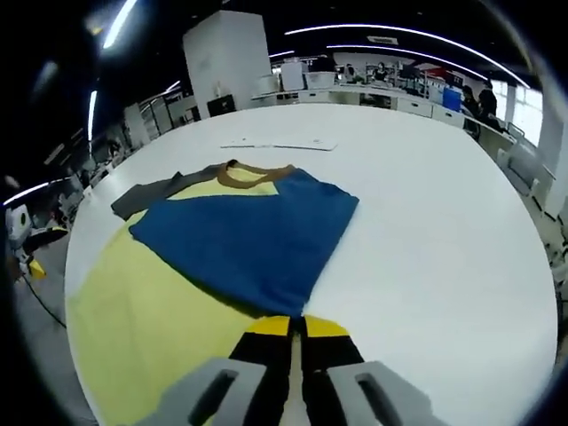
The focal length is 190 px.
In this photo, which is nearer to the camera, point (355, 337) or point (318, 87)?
point (355, 337)

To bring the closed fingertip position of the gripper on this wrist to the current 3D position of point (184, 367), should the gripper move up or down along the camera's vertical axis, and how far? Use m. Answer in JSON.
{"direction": "down", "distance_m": 0.049}

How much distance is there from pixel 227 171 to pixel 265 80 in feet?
7.853

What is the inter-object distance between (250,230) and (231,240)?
0.022 metres

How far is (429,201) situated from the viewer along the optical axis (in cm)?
18.7

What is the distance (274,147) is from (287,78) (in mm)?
2132

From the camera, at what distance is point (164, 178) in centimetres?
36.0

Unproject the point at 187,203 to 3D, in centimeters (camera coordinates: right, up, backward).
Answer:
(-15.3, 3.6, -24.0)

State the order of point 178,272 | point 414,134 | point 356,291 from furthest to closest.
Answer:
point 414,134
point 178,272
point 356,291

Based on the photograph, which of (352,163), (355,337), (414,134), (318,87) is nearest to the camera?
(355,337)

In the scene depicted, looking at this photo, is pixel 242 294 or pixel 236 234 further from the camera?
pixel 236 234

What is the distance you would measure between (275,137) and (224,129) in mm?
355

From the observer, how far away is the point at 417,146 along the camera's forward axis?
31.1 cm

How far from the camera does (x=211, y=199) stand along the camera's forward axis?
9.29 inches

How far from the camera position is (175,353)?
10.1 cm

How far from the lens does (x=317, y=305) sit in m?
0.126

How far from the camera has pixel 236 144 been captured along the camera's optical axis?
1.384ft

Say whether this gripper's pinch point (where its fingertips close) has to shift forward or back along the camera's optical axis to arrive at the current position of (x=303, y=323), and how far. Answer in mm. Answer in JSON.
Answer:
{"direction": "back", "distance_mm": 29}

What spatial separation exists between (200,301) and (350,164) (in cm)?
26.5

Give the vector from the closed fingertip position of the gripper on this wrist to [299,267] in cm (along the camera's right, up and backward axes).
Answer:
(-0.6, 2.5, -1.7)

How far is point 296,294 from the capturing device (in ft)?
0.424

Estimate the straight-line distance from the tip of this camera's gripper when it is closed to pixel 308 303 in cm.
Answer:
0.1

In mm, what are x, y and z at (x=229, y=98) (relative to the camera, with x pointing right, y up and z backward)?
(-868, 1782, -1991)

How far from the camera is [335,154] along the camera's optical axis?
0.297 metres

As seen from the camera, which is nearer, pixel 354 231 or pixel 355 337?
pixel 355 337

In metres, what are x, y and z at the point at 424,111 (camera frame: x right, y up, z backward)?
(1.371, 1.224, -1.301)

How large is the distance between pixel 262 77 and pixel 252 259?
2.611 metres
